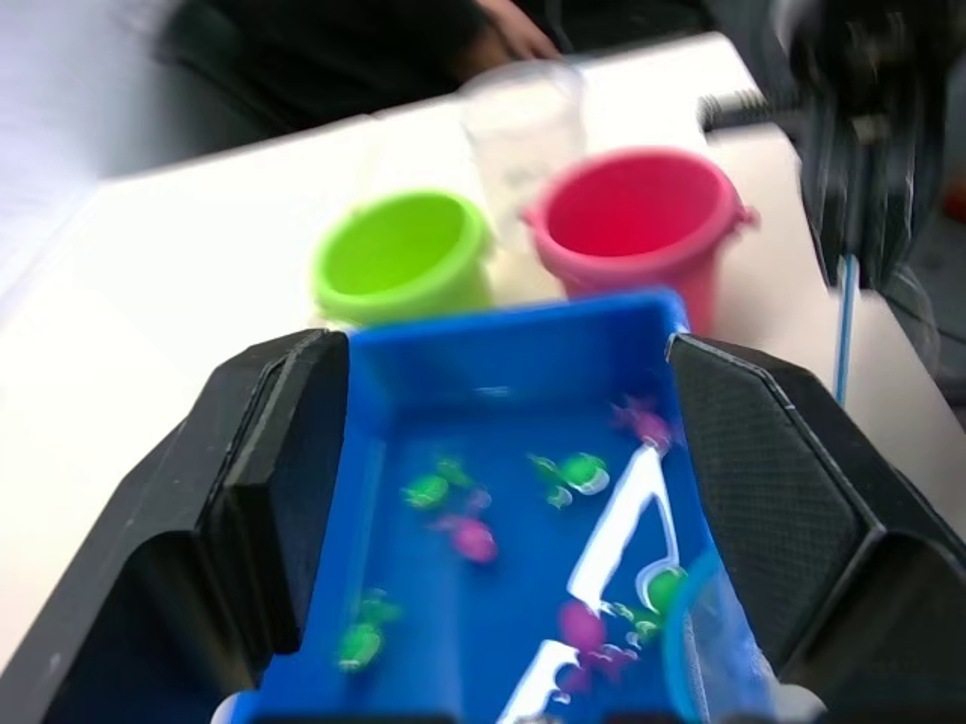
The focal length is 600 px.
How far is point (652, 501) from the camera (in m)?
0.262
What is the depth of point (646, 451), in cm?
27.7
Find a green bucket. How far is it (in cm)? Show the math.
Location: (397, 237)
Opposite edges: (313, 269), (488, 245)
Size in the image = sqrt((488 - 313)^2 + (269 - 245)^2) = 177 px
True size ≈ 9.7 cm
Distance from the camera = focal length * true size / size in the image = 600 * 9.7 / 177 = 32.9 cm
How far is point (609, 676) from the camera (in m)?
0.219
